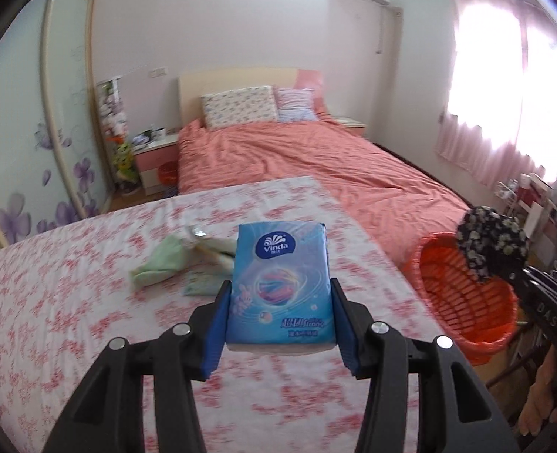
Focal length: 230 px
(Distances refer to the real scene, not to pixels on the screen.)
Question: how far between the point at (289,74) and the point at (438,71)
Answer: 1.79 m

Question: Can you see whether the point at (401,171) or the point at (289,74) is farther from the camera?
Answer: the point at (289,74)

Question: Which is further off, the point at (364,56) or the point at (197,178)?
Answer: the point at (364,56)

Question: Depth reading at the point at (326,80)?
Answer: 2.21 m

